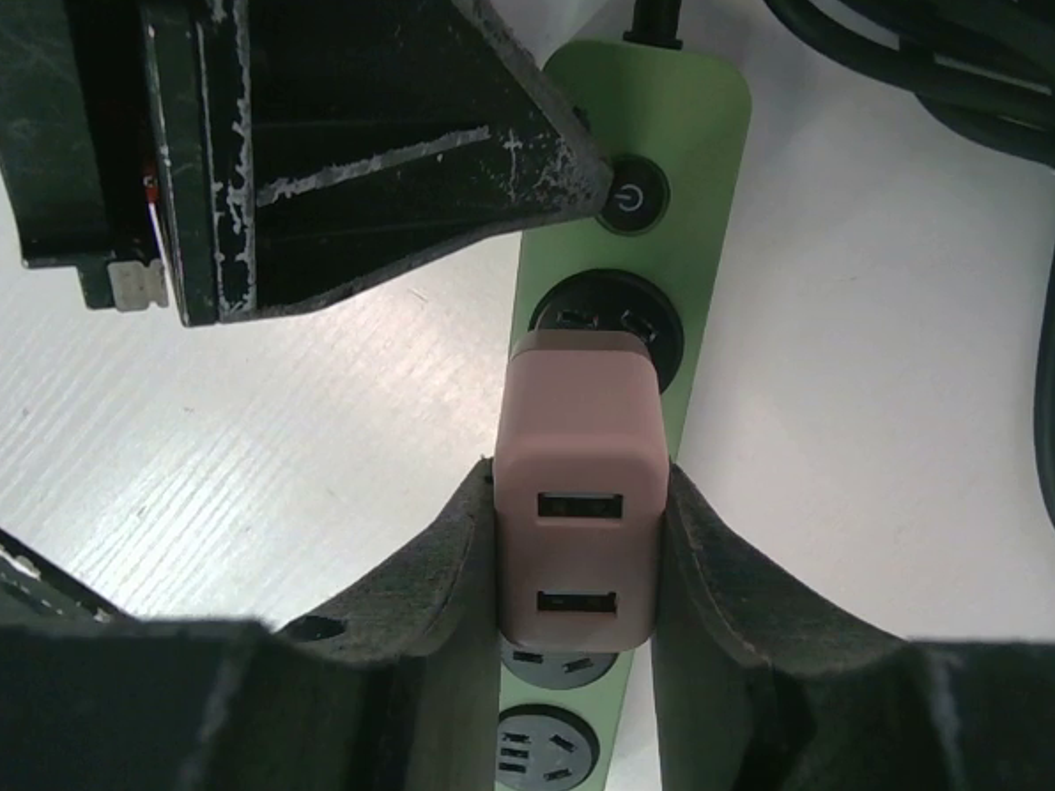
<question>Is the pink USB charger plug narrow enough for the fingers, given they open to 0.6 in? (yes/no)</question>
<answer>No.</answer>
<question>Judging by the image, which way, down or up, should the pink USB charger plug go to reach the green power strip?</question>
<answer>up</answer>
